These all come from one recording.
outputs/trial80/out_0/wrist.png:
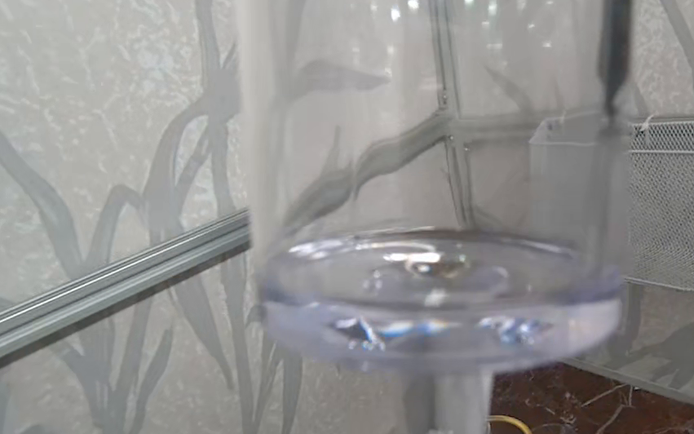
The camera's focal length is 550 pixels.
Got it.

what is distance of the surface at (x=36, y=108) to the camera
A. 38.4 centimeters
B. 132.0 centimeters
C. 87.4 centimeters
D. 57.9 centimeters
D
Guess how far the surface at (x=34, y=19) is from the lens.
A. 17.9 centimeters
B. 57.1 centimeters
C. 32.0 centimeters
B
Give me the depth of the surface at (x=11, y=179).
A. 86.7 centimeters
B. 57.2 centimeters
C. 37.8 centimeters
B
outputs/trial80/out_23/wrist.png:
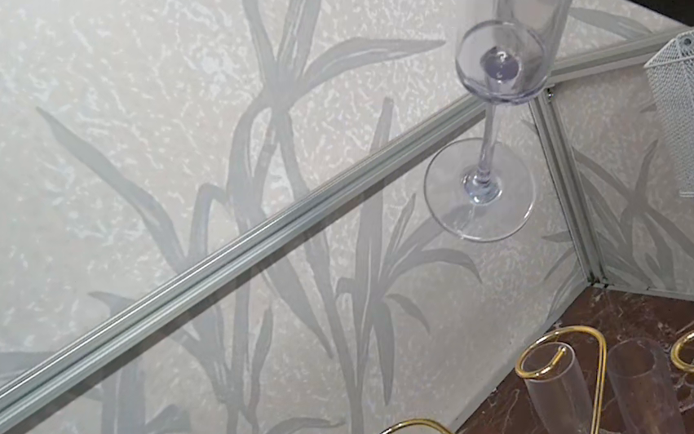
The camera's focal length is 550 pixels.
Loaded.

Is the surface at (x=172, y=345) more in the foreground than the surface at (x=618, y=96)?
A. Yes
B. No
A
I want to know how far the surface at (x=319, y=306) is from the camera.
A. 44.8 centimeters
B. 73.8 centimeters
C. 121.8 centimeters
B
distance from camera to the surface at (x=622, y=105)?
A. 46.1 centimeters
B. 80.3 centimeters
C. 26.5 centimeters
B
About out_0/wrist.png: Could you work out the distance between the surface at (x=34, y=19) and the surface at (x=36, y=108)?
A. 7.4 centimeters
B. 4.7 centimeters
A
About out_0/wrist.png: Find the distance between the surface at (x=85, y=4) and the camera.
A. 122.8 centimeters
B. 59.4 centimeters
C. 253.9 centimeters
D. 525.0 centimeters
B
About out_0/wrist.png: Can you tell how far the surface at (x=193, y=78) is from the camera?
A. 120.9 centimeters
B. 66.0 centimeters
B
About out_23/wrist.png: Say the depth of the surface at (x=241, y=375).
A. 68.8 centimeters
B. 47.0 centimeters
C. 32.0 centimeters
A
